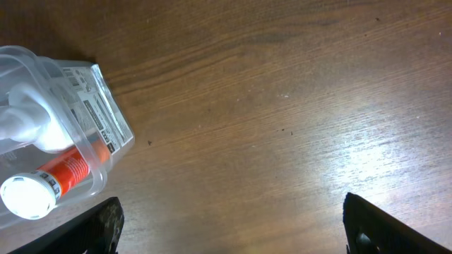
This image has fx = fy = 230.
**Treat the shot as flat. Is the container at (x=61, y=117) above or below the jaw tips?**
above

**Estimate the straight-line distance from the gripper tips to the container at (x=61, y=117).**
15.9 centimeters

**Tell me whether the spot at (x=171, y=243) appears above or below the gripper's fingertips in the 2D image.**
below

